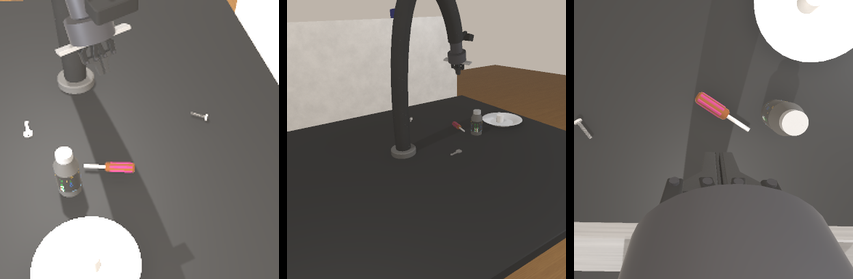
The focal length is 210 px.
What's the difference between how far the screwdriver seen at (717,109) is and how far the bottle seen at (784,117) is from the camera?
The screwdriver seen at (717,109) sits 8.0 centimeters further back.

From the camera's point of view, is the bolt seen at (582,127) more than 65 centimeters away? Yes or no?
no

From this vantage point, how far off is the plate seen at (826,22)?
Maybe 31.1 centimeters.

